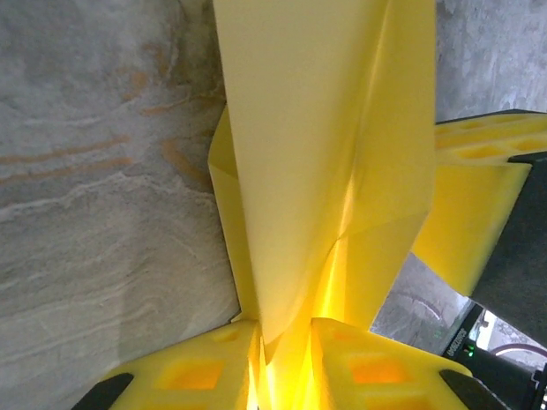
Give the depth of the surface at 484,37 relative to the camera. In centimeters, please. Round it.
17
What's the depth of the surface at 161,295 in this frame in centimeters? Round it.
7
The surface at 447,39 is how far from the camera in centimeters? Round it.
14
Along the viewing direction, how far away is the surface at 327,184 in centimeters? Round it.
9
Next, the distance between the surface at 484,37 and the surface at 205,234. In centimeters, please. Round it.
18
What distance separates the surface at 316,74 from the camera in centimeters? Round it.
8
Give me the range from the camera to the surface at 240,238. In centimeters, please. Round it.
8
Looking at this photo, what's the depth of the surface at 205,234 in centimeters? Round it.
7
